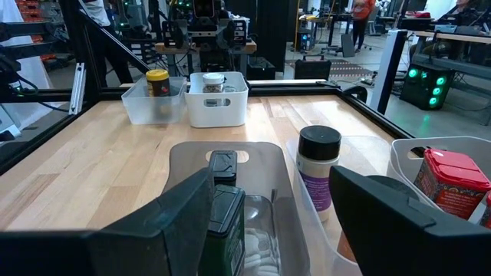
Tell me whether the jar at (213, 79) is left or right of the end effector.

left

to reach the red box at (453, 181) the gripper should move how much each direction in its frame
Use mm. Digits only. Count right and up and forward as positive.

(+198, -70, +120)

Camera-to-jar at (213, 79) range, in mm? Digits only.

509

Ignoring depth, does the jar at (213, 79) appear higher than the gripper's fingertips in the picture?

yes

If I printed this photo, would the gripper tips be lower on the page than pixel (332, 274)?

no

